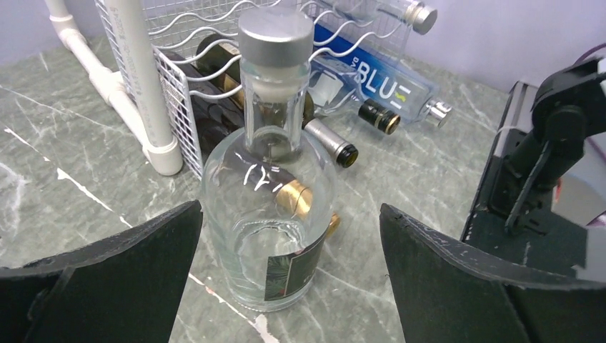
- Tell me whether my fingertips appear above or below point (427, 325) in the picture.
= above
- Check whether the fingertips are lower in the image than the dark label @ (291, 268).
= no
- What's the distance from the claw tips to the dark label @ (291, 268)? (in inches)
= 3.1
